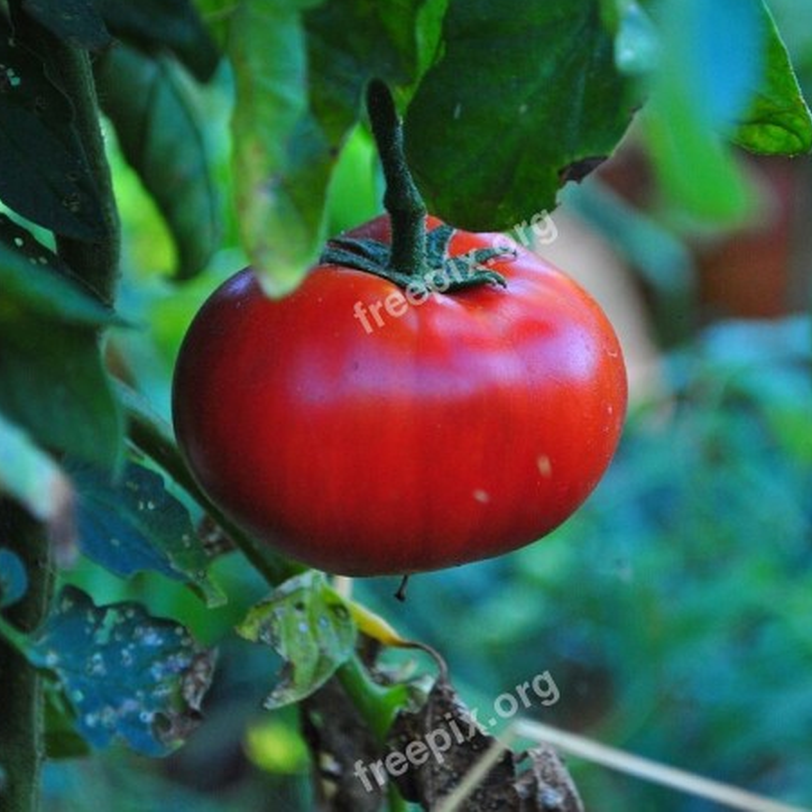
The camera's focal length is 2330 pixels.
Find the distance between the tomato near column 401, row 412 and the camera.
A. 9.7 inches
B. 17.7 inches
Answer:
B. 17.7 inches
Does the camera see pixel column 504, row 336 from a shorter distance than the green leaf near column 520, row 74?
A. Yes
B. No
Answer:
B. No
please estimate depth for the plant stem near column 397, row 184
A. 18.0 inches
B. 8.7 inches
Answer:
A. 18.0 inches
